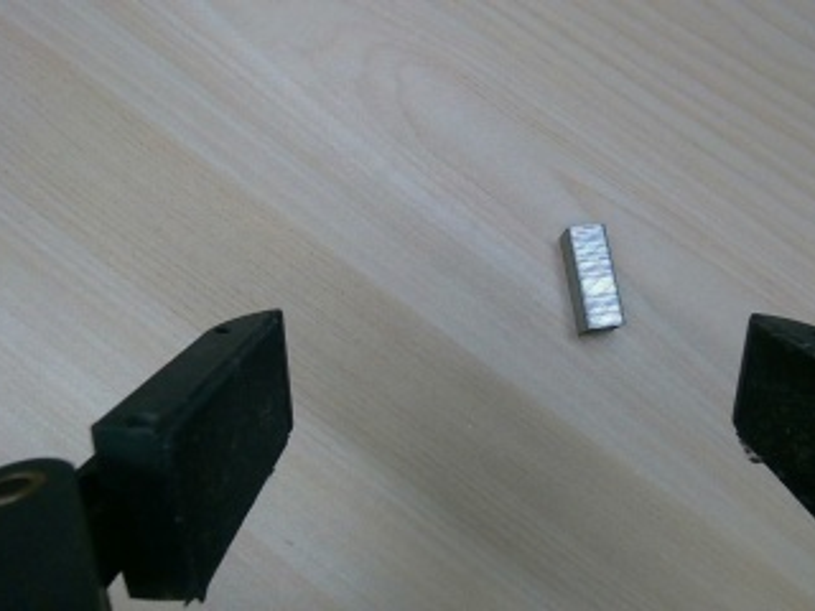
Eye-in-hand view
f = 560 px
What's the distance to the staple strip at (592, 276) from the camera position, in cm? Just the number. 18
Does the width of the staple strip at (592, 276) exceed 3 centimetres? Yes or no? No.
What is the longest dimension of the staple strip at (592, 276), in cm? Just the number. 3
